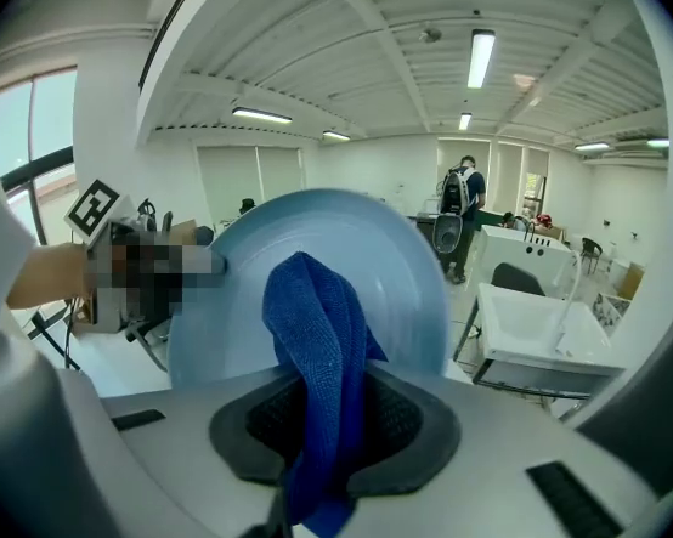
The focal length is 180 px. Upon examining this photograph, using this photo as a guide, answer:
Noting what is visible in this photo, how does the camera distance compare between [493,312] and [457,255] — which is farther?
[457,255]

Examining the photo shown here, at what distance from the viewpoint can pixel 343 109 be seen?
314.2 centimetres

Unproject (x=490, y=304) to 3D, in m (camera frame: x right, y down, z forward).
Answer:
(0.697, 0.161, 0.679)

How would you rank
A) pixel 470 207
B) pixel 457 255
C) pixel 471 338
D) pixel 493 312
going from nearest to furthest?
pixel 493 312
pixel 471 338
pixel 470 207
pixel 457 255

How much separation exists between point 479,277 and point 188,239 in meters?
5.314

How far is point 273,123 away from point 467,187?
4.336m

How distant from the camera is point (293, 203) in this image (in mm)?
185

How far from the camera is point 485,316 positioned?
61.9cm

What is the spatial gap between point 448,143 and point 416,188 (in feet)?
5.412

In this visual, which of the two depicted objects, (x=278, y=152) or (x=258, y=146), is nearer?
(x=258, y=146)

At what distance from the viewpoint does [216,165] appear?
3.444 m

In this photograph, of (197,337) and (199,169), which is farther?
(199,169)

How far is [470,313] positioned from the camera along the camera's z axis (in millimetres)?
880

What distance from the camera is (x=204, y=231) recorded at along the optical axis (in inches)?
136.87

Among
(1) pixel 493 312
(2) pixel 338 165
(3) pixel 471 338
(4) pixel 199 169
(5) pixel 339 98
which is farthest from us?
(2) pixel 338 165

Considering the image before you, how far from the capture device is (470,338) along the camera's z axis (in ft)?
4.522

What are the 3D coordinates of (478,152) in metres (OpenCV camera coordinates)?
(3.902, -3.234, 3.788)

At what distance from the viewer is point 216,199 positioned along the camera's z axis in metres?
3.708

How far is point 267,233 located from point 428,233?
2.688m

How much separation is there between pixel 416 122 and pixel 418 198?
2.104 m

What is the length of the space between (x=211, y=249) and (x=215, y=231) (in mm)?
4699

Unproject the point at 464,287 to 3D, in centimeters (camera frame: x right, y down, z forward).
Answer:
(164.8, 23.5, 206.6)

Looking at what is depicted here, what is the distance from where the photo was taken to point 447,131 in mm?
3834
